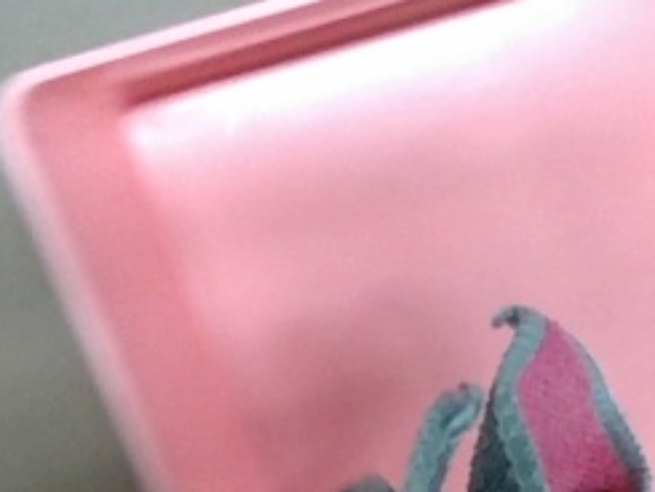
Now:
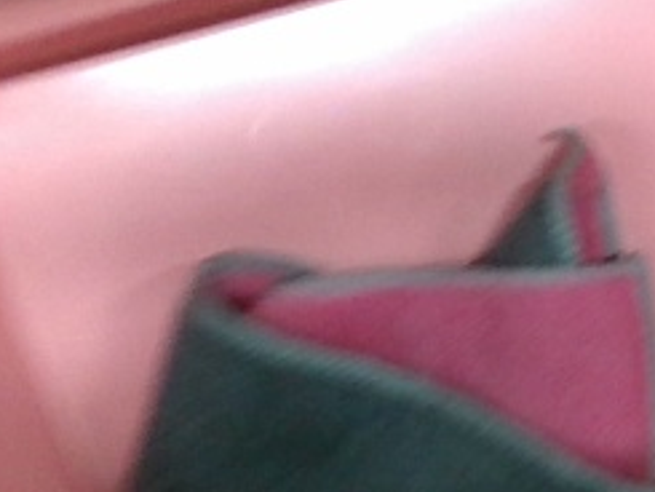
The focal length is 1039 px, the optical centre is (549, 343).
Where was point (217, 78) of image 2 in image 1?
[346, 89]
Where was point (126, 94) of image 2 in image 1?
[274, 104]
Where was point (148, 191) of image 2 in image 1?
[290, 181]
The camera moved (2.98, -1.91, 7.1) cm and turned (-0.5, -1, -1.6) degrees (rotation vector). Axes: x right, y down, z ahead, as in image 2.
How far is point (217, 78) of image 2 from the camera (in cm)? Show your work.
Same point in image 1: (346, 89)
Lens distortion: small
With the camera's turn undone = (346, 89) rotated by (0.5, 1, 1.6) degrees = (372, 75)
Parallax in x = 372 - 217 = 155 px
Pixels from centre = 372 - 549 = -177 px
Depth = (focal length * move right - pixels from centre * move ahead) / parallax = (1039 * 2.98 - (-177) * 7.1) / 155 = (3096.22 - (-1256.7)) / 155 = 4352.92 / 155 = 28.1 cm
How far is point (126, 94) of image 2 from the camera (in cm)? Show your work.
Same point in image 1: (274, 104)
Lens distortion: small
With the camera's turn undone = (274, 104) rotated by (0.5, 1, 1.6) degrees = (300, 88)
Parallax in x = 300 - 126 = 174 px
Pixels from centre = 300 - 549 = -249 px
Depth = (focal length * move right - pixels from centre * move ahead) / parallax = (1039 * 2.98 - (-249) * 7.1) / 174 = (3096.22 - (-1767.9)) / 174 = 4864.12 / 174 = 28.0 cm
